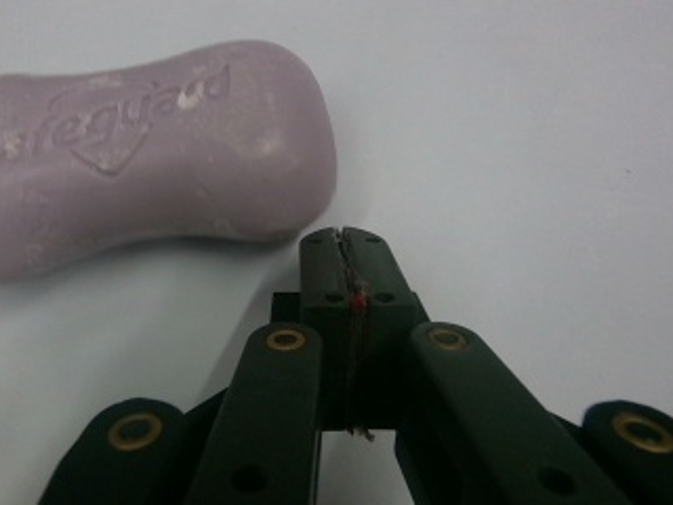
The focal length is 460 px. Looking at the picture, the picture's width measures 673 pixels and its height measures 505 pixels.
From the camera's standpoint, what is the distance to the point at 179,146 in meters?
0.090

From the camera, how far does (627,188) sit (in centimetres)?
13.3

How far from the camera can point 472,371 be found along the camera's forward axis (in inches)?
2.65

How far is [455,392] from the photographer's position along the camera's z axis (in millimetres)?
63

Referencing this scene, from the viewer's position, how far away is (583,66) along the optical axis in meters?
0.147

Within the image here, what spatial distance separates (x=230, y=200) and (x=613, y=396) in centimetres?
10.0

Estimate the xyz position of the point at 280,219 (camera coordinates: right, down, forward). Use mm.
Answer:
(-12, -7, 100)

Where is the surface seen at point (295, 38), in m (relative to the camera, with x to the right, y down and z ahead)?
(-0.013, -0.067, 0.143)

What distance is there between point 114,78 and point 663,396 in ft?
0.475

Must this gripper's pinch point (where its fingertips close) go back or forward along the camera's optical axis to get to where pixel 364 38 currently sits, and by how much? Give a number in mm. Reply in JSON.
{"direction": "forward", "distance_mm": 31}

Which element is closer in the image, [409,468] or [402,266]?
[409,468]

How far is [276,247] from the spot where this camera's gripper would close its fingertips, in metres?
0.018

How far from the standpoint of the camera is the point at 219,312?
11.2 centimetres

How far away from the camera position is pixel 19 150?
0.278 feet

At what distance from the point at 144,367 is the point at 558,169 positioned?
0.122 m

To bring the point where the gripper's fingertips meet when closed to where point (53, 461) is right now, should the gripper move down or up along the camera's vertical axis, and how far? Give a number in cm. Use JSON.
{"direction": "down", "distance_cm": 4.0}

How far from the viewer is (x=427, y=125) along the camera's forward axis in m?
0.135

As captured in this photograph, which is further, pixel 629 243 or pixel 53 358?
pixel 629 243

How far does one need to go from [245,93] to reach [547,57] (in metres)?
0.103

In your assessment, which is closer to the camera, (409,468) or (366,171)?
(409,468)

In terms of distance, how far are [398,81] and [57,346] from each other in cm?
12.0

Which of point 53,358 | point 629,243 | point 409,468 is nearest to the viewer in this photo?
point 409,468

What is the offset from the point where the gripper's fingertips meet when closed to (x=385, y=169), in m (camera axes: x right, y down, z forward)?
(0.014, -0.031, 0.016)

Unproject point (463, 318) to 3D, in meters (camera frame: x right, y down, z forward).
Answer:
(0.031, 0.016, 0.117)

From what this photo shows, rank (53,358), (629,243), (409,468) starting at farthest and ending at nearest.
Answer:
(629,243)
(53,358)
(409,468)

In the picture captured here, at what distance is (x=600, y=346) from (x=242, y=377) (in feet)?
0.309

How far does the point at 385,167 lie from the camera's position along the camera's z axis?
0.130 m
